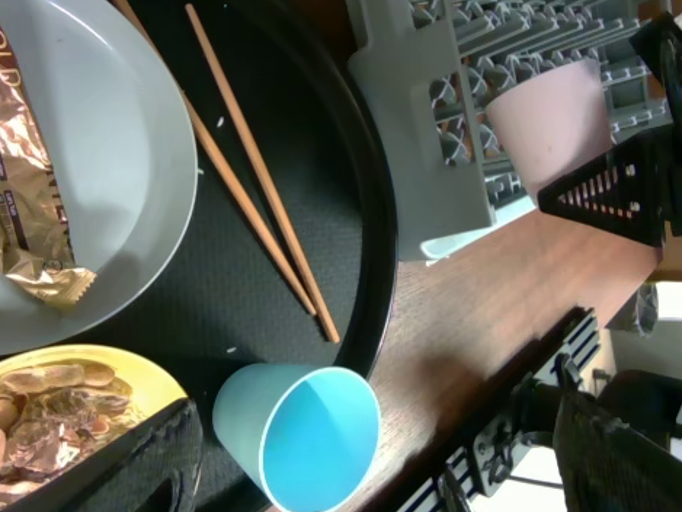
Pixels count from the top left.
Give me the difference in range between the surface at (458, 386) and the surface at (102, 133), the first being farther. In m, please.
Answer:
0.191
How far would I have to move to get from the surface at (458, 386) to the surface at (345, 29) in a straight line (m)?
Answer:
0.338
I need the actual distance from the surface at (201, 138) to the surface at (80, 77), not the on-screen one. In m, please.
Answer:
0.068
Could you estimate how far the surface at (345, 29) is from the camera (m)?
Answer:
0.375
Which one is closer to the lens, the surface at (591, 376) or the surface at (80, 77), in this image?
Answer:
surface at (80, 77)
